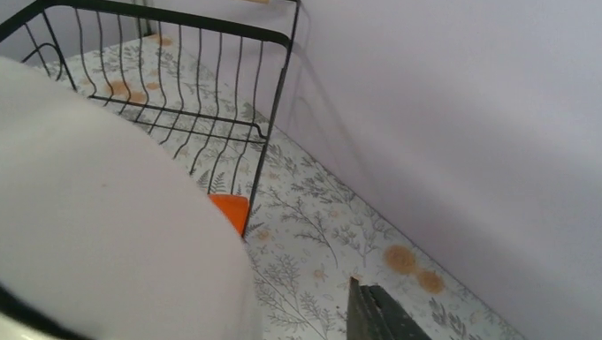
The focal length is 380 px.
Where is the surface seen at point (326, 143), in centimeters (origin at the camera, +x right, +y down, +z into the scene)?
(3.3, -3.5, 51.6)

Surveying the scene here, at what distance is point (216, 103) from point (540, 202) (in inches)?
17.81

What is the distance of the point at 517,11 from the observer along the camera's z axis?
0.954ft

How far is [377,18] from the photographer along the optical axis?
14.93 inches

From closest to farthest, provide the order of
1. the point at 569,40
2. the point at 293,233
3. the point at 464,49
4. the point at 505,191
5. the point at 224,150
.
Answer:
1. the point at 569,40
2. the point at 464,49
3. the point at 505,191
4. the point at 293,233
5. the point at 224,150

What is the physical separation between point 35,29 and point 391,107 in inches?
23.27

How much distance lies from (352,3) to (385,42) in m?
0.054

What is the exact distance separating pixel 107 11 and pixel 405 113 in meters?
0.376

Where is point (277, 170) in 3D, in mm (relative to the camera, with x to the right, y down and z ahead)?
(-34, 0, 522)

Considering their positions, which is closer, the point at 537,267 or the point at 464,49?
the point at 464,49

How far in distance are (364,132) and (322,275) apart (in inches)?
6.86

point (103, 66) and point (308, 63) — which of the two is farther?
point (103, 66)

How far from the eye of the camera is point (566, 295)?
14.00 inches

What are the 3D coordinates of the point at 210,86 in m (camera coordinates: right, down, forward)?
(-0.151, -0.138, 0.629)

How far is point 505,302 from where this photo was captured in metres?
0.408

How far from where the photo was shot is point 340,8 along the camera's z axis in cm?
40.6

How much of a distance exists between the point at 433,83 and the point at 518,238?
0.168 m

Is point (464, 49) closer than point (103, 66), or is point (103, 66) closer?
point (464, 49)

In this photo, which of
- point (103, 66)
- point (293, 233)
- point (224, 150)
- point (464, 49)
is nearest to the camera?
point (464, 49)

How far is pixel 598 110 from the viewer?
280mm

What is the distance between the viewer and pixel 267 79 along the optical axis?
55.0cm

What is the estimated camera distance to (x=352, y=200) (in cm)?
50.5

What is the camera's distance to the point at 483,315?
41.7 cm
